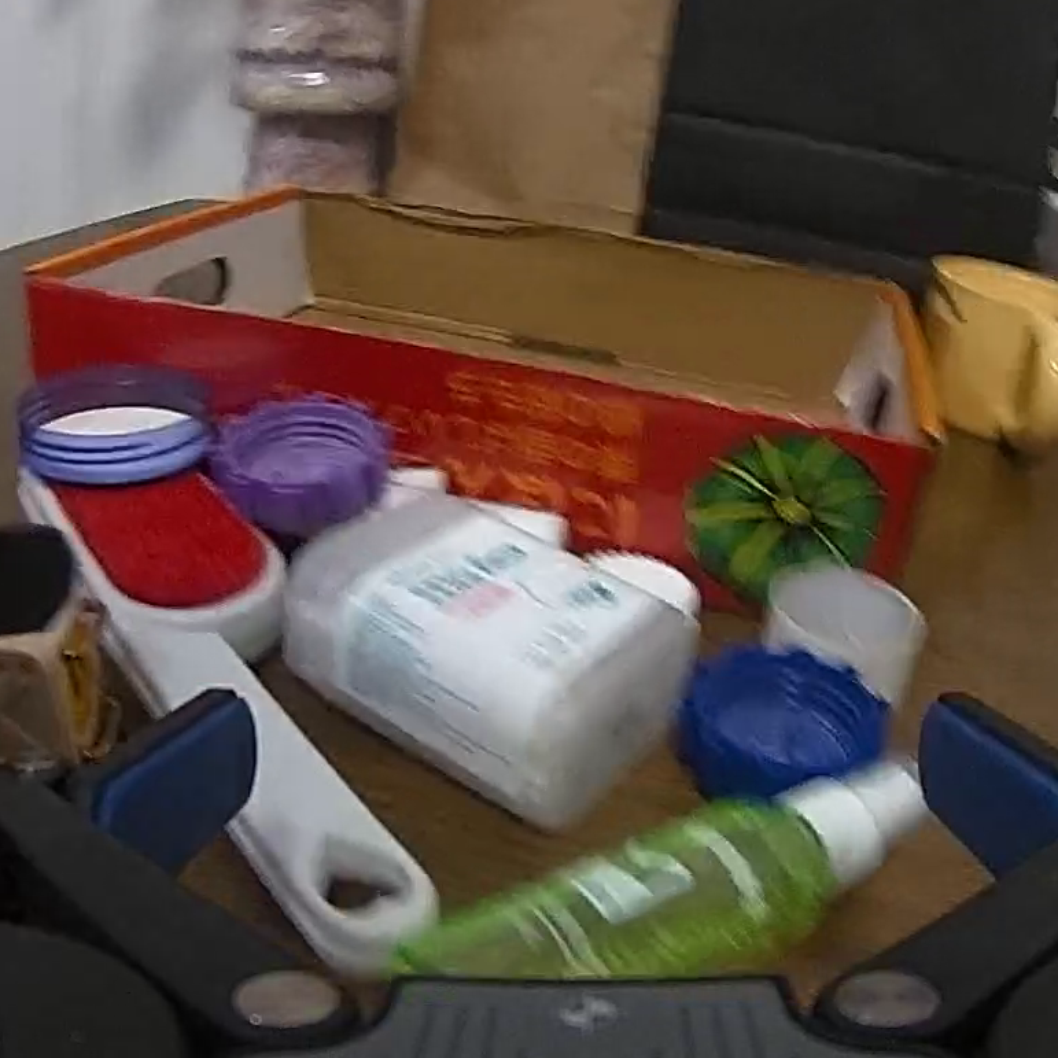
The white bottle at (x=486, y=648) — how long is it? No need to be exact. Approximately 10 cm
The red cardboard box — depth? No need to be exact. Approximately 30 cm
i need the depth for the white bottle at (x=486, y=648)
No need to be exact. Approximately 22 cm
